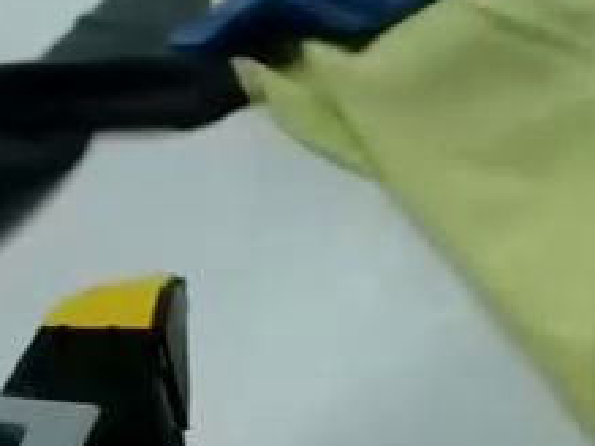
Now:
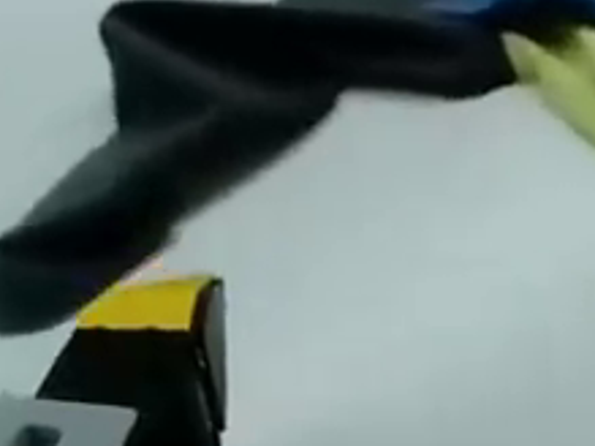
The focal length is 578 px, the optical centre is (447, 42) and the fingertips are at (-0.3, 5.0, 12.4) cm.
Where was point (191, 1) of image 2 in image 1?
out of view
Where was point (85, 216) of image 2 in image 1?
out of view
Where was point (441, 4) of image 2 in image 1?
[178, 36]
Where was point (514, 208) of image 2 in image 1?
[240, 226]
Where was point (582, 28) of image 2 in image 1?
[310, 42]
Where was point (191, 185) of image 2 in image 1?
out of view
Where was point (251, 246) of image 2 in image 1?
[27, 288]
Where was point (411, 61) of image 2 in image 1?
[149, 97]
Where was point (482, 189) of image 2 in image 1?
[211, 211]
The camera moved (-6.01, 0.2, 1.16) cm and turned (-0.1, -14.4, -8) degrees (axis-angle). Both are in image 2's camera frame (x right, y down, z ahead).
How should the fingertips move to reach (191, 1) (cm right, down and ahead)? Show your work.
In image 1: out of view, so can't triangulate
Depth by eye: about 23.4 cm
Right of the camera: about -11.2 cm
Down from the camera: about -1.8 cm
Offset = (right, down, depth) - fingertips = (-11.2, -1.8, 23.4) - (-0.3, 5.0, 12.4) = (-10.9, -6.8, 11.0) cm
Would the fingertips close on that exact spot? no
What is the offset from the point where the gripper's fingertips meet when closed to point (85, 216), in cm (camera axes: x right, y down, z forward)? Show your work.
In image 1: out of view, so can't triangulate
Depth by eye: about 16.8 cm
Right of the camera: about -12.8 cm
Down from the camera: about 6.1 cm
Offset = (right, down, depth) - fingertips = (-12.8, 6.1, 16.8) - (-0.3, 5.0, 12.4) = (-12.5, 1.1, 4.4) cm
Would the fingertips close on that exact spot? no
